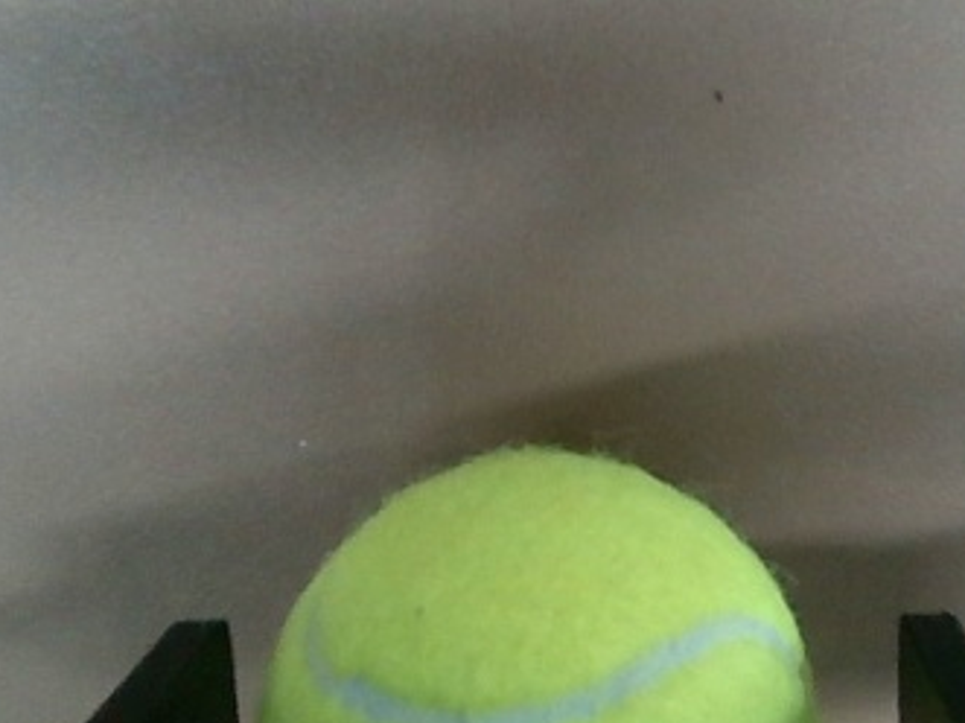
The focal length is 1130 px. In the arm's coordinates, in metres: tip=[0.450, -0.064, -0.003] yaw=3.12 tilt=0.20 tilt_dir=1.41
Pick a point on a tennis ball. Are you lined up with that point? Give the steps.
Tennis ball: pixel (540, 712)
Going straight down, the gripper lands at: (570, 621)
Gap right in the image: about 0.002 m
Gap up in the image: about 0.027 m, after correcting for the viewing angle (in raw pixels, the point is below the landing spot)
Image right, in the arm's axes = (cos(yaw), sin(yaw)) = (cos(3.12), sin(3.12)) = (-1.000, 0.022)
Image up, in the arm's axes = (-sin(yaw), cos(yaw)) = (-0.022, -1.000)
Move = gap right * image right + gap up * image up = 0.002 * (-1.000, 0.022) + 0.027 * (-0.022, -1.000) = (-0.003, -0.027) m
New position = tip + move = (0.450, -0.064) + (-0.003, -0.027) = (0.447, -0.091) m
Length of the move = sqrt((-0.003)^2 + (-0.027)^2) = 0.027 m
Lined up (within 0.02 m)? 0.027 >= 0.02, so no
